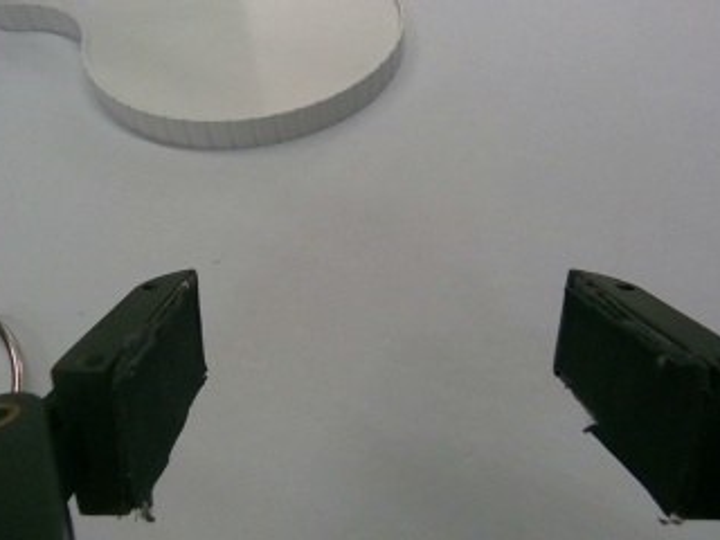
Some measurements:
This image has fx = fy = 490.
What distance is the point at (x=275, y=289) from the camera at? around 18.0 cm
depth from camera for the point at (x=352, y=52) around 24.2 cm
How distant is the point at (x=352, y=52) from the point at (x=417, y=304)? around 13.9 cm
I want the one farther from the camera, the point at (x=417, y=304) or the point at (x=543, y=203). the point at (x=543, y=203)
depth from camera for the point at (x=716, y=293) around 18.1 cm
